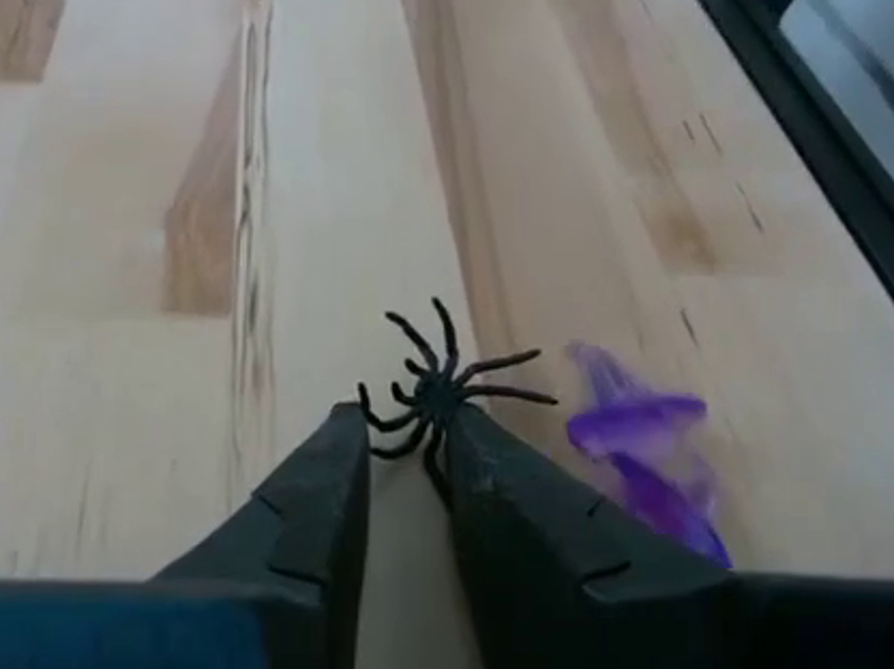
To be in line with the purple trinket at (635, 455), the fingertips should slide 3.7 centimetres to the right.
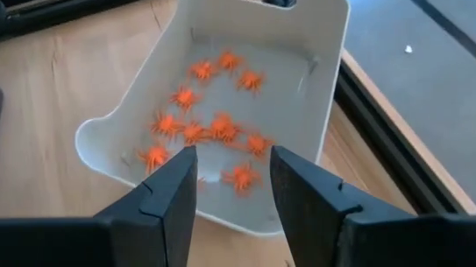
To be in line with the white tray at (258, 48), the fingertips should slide 3.7 centimetres to the right.
